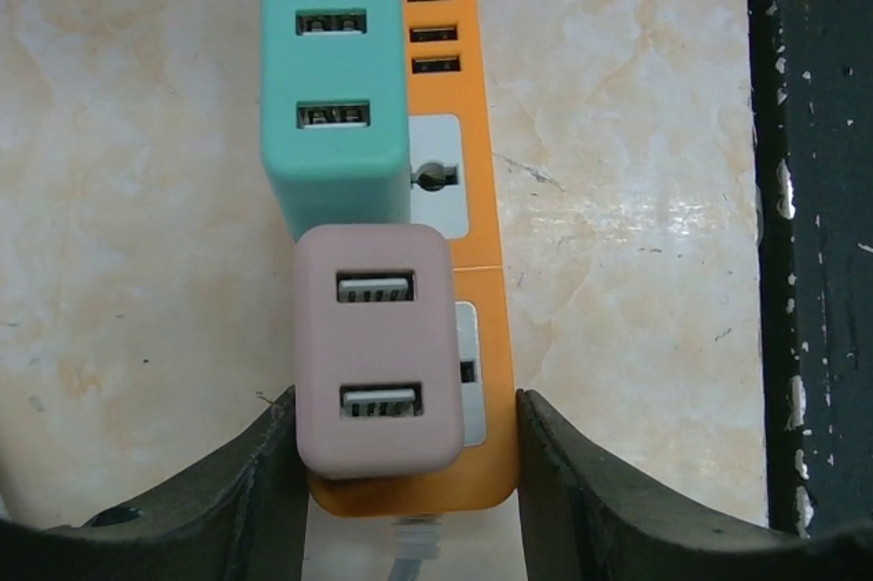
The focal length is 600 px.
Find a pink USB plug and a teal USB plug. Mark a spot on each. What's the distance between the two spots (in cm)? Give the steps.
Pink USB plug: at (376, 378), depth ≈ 8.9 cm
Teal USB plug: at (336, 144), depth ≈ 9.7 cm
Gap across the image ≈ 3.8 cm
Depth gap = 9.7 − 8.9 = 0.8 cm
Distance = √(gap across the image² + depth gap²) = √(3.8² + 0.8²) = 3.9 cm
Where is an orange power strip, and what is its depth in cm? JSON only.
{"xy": [473, 484], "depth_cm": 13.1}
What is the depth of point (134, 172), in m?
0.190
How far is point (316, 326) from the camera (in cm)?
9.0
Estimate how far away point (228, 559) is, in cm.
7.7
